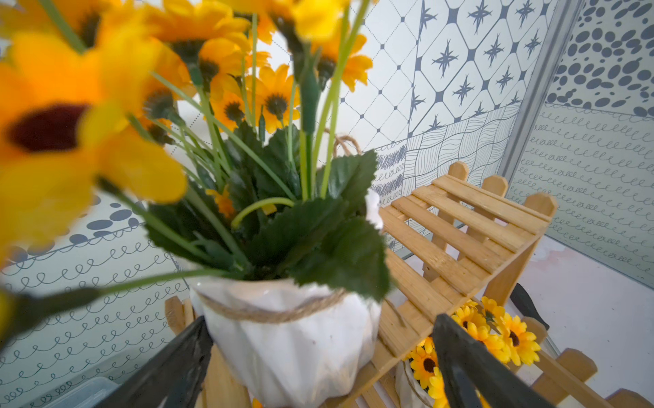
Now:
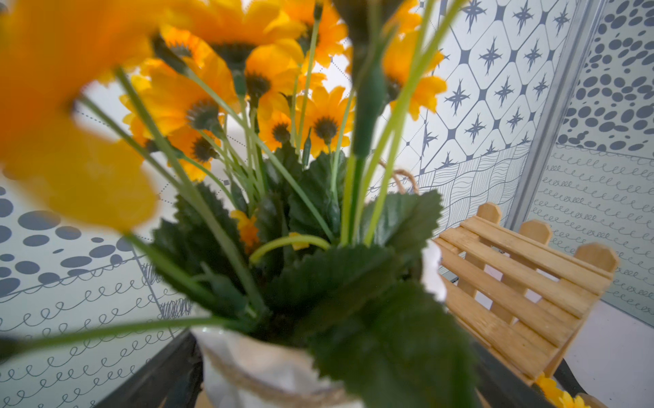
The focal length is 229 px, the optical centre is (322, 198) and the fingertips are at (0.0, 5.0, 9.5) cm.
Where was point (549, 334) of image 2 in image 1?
[486, 264]
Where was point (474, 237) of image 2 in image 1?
[442, 193]
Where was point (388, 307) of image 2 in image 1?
[343, 238]
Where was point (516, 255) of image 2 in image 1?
[477, 207]
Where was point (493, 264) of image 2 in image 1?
[454, 215]
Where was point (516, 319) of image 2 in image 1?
[463, 255]
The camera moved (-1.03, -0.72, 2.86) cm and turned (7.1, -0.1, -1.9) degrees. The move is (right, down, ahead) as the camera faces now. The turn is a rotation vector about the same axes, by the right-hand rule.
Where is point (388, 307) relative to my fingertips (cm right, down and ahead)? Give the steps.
Match in image 1: (343, 238)
Lens distortion: small
Corrected for the turn = (343, 238) rotated by (-7.1, 0.1, 1.9) degrees = (342, 269)
Shift in x = 342 - 388 = -46 px
Pixels from centre = 342 - 322 = 20 px
Depth = (focal length · move right - pixels from centre · move ahead) / shift = (229 · (-1.03) - 20 · 2.86) / (-46) = (-235.87 - 57.2) / (-46) = -293.07 / (-46) = 6.4 cm
Right of the camera ≈ 1.8 cm
Down from the camera ≈ 2.8 cm
Offset = (right, down, depth) - fingertips = (1.8, 2.8, 6.4) - (0.0, 5.0, 9.5) = (1.8, -2.2, -3.1) cm
Is that point where the fingertips would close? no
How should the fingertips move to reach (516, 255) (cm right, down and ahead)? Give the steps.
Match in image 1: (477, 207)
Lens distortion: small
Corrected for the turn = (477, 207) rotated by (-7.1, 0.1, 1.9) degrees = (479, 241)
Shift in x = 479 - 516 = -37 px
Pixels from centre = 479 - 322 = 157 px
Depth = (focal length · move right - pixels from centre · move ahead) / shift = (229 · (-1.03) - 157 · 2.86) / (-37) = (-235.87 - 449.02) / (-37) = -684.89 / (-37) = 18.5 cm
Right of the camera ≈ 15.7 cm
Down from the camera ≈ 4.3 cm
Offset = (right, down, depth) - fingertips = (15.7, 4.3, 18.5) - (0.0, 5.0, 9.5) = (15.7, -0.7, 9.0) cm
Is that point where the fingertips would close? no
